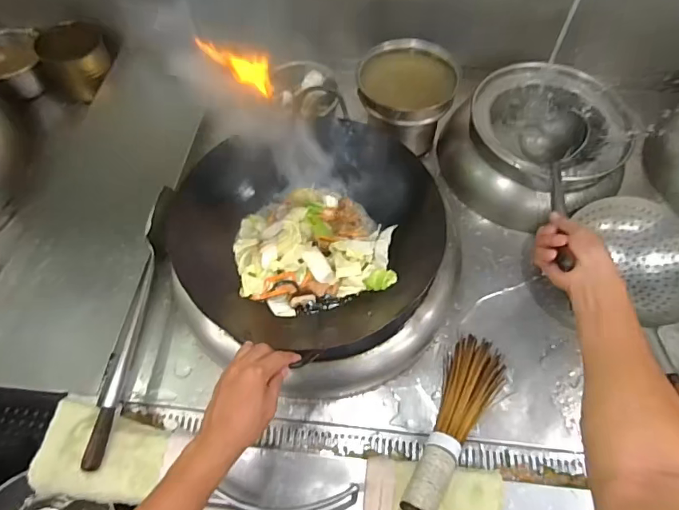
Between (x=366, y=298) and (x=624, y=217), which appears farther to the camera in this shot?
(x=624, y=217)

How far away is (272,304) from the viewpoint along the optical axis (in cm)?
73.3

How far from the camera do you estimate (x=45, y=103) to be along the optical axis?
1.168 metres

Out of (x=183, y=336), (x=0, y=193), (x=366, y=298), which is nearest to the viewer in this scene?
(x=366, y=298)

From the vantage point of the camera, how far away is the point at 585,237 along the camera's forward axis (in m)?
0.577

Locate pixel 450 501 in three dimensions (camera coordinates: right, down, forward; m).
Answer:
(0.160, 0.357, 0.656)

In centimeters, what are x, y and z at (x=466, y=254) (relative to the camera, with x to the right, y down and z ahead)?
(26.1, -0.1, 93.3)

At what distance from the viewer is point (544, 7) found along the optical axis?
0.901m

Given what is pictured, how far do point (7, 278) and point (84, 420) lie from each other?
32.2cm

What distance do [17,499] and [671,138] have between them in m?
1.550

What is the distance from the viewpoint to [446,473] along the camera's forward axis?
2.098 ft

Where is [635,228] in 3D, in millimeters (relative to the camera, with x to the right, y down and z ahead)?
(564, -51, 864)

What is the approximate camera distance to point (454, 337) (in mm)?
833

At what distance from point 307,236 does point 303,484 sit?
0.391 m

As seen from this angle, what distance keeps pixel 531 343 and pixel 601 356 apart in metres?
0.379

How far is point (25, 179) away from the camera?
101.9 cm

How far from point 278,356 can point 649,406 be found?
0.389 meters

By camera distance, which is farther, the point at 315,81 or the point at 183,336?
the point at 315,81

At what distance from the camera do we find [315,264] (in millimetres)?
760

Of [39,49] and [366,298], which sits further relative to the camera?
[39,49]

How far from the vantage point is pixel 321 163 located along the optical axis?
82.9cm

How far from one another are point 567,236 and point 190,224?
0.573m

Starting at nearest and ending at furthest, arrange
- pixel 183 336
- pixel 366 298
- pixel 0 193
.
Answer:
pixel 366 298, pixel 183 336, pixel 0 193
